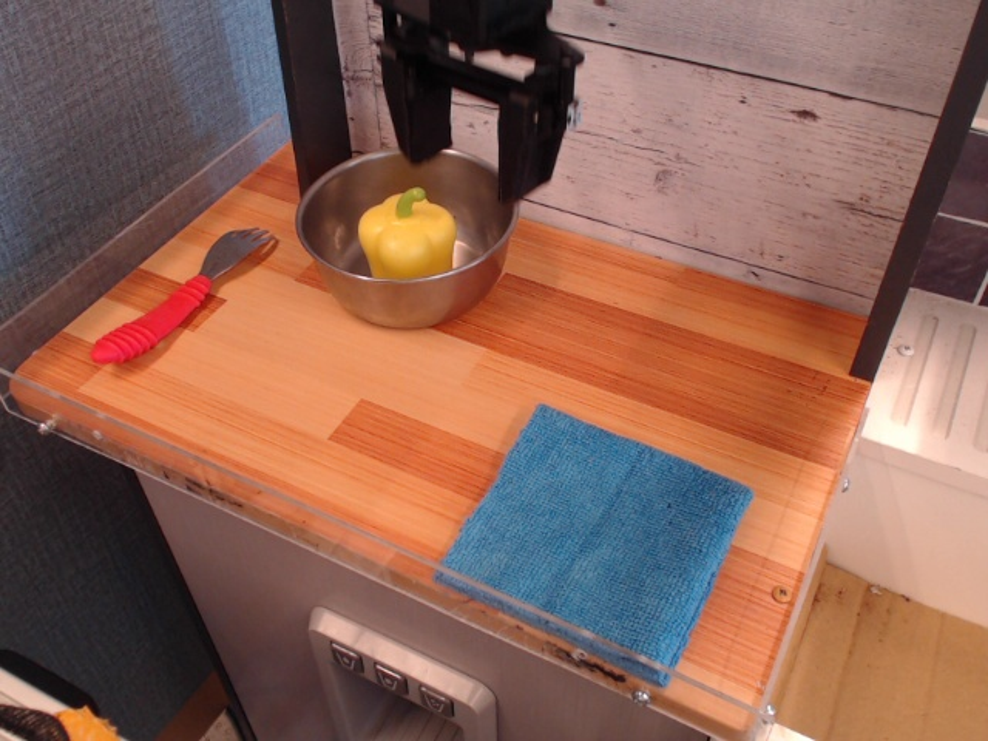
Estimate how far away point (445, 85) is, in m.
0.396
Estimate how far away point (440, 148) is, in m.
0.434
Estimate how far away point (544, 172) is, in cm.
40.2
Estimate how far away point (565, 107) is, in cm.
36.2
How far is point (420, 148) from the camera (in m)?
0.423
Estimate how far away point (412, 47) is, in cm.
39.9
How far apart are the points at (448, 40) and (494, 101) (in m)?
0.030
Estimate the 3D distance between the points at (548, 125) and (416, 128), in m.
0.073
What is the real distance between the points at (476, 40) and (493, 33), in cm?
0.8
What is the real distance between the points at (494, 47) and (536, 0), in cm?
3.5
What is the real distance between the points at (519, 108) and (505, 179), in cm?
3.4
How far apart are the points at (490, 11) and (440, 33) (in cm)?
2.4
